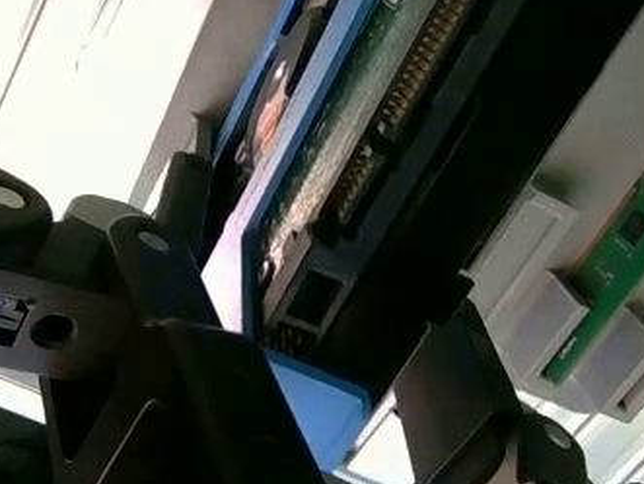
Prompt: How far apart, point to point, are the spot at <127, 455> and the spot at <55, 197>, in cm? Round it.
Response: 19cm

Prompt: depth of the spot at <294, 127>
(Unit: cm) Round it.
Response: 14cm

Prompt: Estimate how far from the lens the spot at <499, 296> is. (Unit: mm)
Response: 278mm

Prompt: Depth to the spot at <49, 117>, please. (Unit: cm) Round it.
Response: 25cm

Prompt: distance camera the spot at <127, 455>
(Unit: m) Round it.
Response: 0.09m

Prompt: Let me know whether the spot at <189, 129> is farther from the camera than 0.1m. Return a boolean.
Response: true

